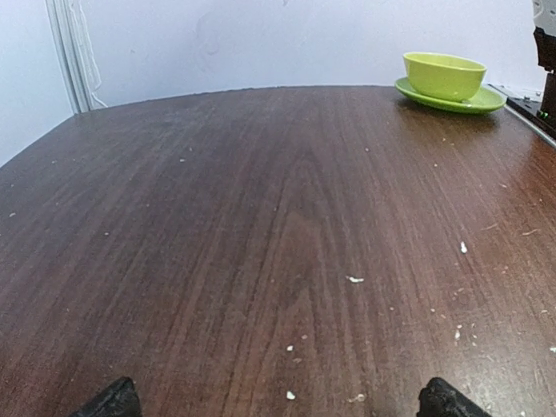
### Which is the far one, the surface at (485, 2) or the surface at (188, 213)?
the surface at (485, 2)

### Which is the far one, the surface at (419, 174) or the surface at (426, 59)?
the surface at (426, 59)

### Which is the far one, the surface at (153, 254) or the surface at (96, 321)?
the surface at (153, 254)

